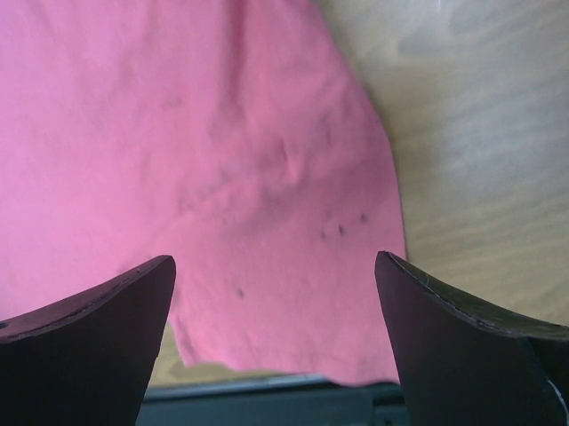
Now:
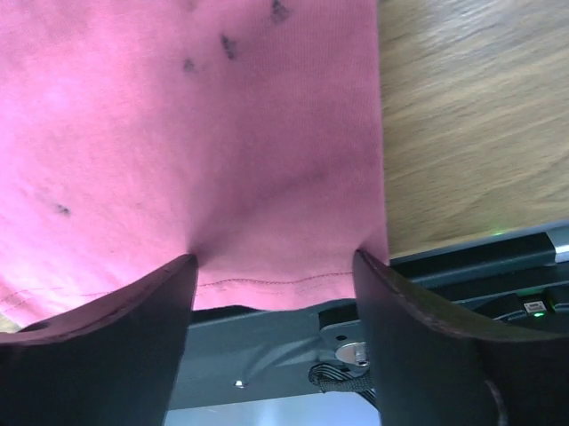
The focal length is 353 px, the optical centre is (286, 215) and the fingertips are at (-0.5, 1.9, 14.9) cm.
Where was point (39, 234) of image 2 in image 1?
[221, 306]
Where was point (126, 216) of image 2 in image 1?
[271, 302]
